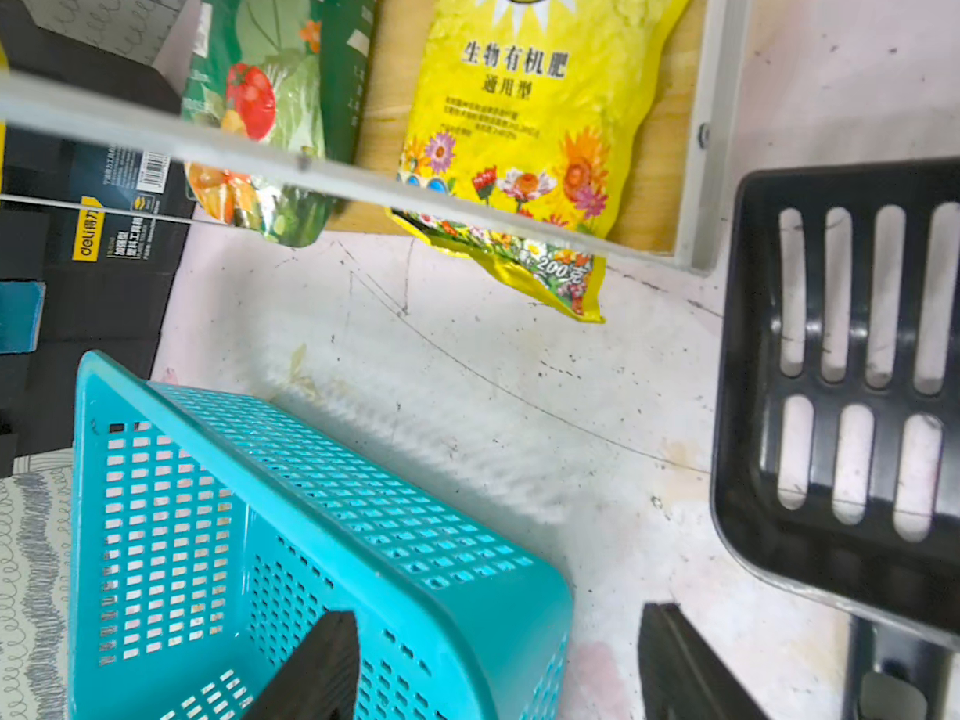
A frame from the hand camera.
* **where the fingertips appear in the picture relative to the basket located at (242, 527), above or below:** below
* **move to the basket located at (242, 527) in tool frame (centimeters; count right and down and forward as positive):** [-18.8, 20.3, 22.5]
